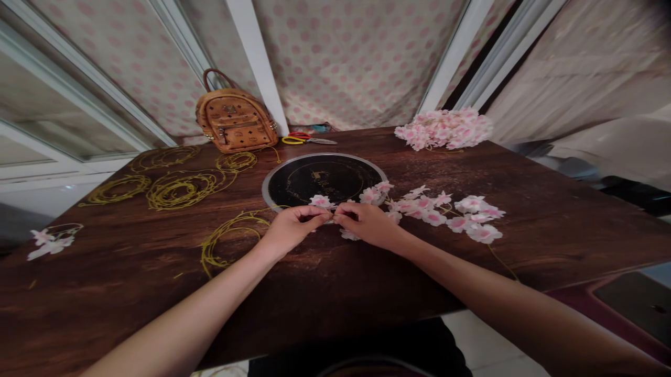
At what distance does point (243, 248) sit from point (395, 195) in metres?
0.338

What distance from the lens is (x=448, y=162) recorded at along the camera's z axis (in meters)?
0.470

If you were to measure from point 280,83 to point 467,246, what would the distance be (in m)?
0.810

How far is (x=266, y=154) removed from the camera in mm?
528

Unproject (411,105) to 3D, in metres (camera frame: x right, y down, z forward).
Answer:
(0.373, -0.483, 0.733)

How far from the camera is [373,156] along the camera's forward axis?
0.504 metres

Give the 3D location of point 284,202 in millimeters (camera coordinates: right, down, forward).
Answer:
(-99, 48, 371)

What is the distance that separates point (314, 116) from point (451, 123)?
480 mm

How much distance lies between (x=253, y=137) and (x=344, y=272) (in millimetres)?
515

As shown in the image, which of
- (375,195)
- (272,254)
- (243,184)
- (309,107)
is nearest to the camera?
(272,254)

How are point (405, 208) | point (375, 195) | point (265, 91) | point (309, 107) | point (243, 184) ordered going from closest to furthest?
point (405, 208) < point (375, 195) < point (243, 184) < point (265, 91) < point (309, 107)

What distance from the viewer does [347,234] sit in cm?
28.0

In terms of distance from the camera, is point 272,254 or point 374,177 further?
point 374,177

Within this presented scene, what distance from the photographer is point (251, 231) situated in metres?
0.317

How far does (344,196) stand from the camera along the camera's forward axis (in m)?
0.376

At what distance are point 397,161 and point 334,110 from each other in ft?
1.432

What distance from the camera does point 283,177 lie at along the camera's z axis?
1.447ft

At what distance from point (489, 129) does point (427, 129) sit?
0.174 metres

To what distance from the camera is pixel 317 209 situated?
0.294m

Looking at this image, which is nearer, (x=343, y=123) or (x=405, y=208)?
(x=405, y=208)

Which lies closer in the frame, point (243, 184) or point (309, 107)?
point (243, 184)

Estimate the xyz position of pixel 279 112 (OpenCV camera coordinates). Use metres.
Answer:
(-0.164, -0.335, 0.559)

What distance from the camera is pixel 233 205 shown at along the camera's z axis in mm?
368
